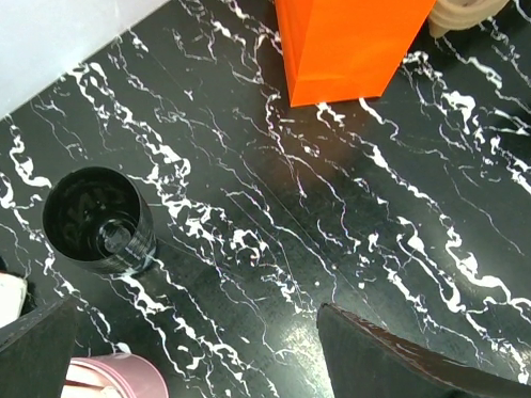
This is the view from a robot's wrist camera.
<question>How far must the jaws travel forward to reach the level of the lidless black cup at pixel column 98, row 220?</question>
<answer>9.1 inches</answer>
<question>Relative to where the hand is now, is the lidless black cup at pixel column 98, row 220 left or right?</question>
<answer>left</answer>
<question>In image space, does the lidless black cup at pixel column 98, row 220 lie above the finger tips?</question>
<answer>yes</answer>
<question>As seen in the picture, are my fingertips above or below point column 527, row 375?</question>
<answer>above</answer>
